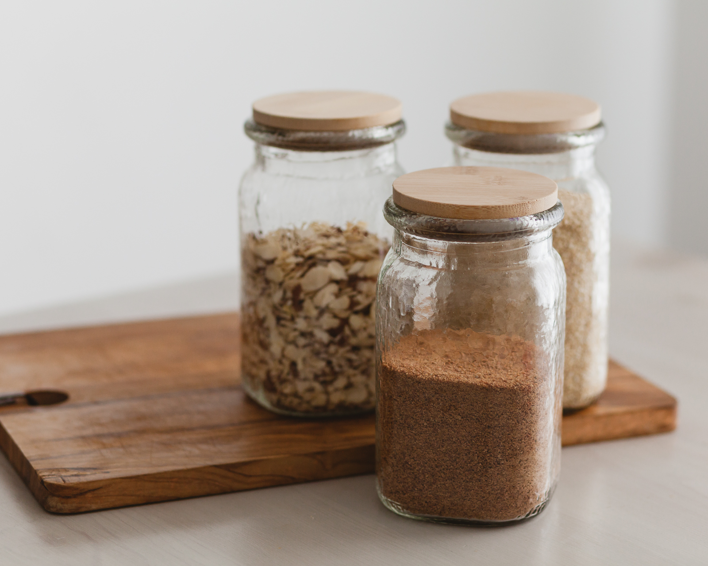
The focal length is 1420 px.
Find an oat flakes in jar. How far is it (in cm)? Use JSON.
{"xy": [316, 247], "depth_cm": 81.0}
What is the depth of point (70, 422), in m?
0.827
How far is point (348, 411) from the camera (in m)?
0.841
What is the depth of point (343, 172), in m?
0.826
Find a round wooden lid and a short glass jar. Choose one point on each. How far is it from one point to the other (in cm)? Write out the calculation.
Round wooden lid: at (474, 193), depth ≈ 70.6 cm
Short glass jar: at (469, 348), depth ≈ 71.0 cm
Offset in the image plane ≈ 7.8 cm
Depth offset = 71.0 − 70.6 = 0.4 cm
Straight-line distance = √(offset in the image plane² + depth offset²) = √(7.8² + 0.4²) = 7.8 cm
